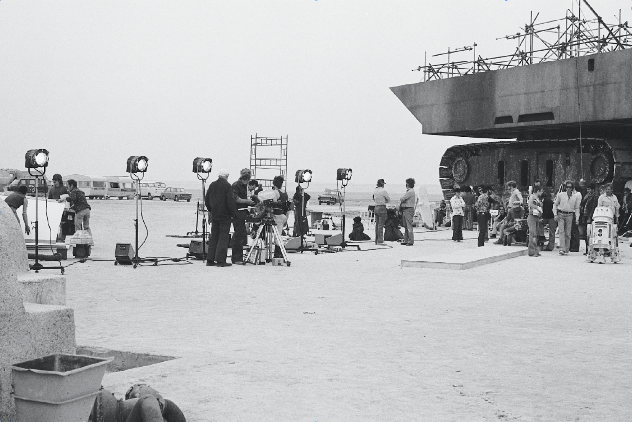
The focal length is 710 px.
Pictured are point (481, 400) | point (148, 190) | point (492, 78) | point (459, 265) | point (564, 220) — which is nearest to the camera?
point (481, 400)

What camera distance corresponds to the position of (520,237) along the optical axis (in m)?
19.6

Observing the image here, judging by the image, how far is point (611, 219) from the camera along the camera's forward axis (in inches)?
572

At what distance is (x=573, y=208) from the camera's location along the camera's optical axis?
54.3 feet

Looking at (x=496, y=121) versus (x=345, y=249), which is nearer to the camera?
(x=345, y=249)

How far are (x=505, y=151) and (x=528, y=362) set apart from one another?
2604cm

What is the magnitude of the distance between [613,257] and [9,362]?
13322 millimetres

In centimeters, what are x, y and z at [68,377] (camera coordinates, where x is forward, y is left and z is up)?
(343, 120, -80)

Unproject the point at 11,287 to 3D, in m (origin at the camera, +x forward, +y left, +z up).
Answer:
(3.83, 1.64, -0.41)

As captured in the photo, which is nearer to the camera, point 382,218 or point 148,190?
point 382,218

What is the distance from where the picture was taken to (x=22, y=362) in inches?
147

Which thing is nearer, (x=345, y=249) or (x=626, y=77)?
(x=345, y=249)

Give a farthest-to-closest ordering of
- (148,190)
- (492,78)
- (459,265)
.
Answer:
(148,190), (492,78), (459,265)

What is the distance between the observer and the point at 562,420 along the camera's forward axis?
4.25 metres

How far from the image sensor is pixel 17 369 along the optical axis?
354 cm

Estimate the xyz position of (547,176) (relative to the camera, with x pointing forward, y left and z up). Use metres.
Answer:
(28.72, -9.38, 1.41)

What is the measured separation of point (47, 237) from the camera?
15.3 m

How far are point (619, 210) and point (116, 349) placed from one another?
2265 cm

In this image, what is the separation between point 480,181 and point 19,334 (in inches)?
1172

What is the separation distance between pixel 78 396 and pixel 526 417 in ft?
8.53

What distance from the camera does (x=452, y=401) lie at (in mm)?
4625

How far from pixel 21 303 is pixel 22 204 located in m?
10.4

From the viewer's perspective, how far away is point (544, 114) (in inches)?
1004
